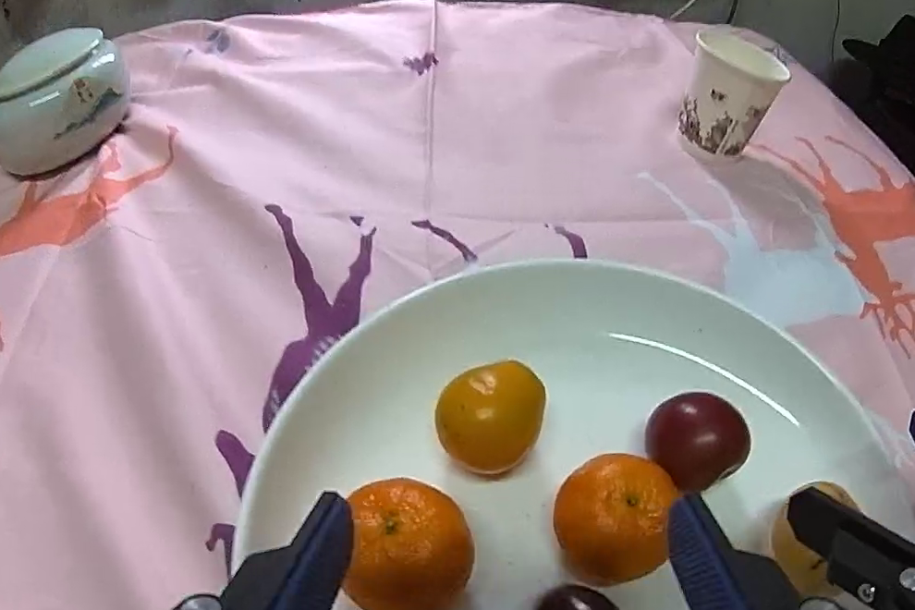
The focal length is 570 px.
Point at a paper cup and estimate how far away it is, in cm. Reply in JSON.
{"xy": [731, 94], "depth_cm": 33.5}
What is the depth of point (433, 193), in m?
0.327
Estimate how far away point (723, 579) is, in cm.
8.8
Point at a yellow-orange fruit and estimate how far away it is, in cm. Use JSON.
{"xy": [491, 415], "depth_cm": 19.5}
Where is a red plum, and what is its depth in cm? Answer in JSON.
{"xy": [696, 441], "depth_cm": 19.6}
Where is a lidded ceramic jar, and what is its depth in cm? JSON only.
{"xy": [56, 101], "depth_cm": 28.8}
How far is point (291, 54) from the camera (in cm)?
42.7
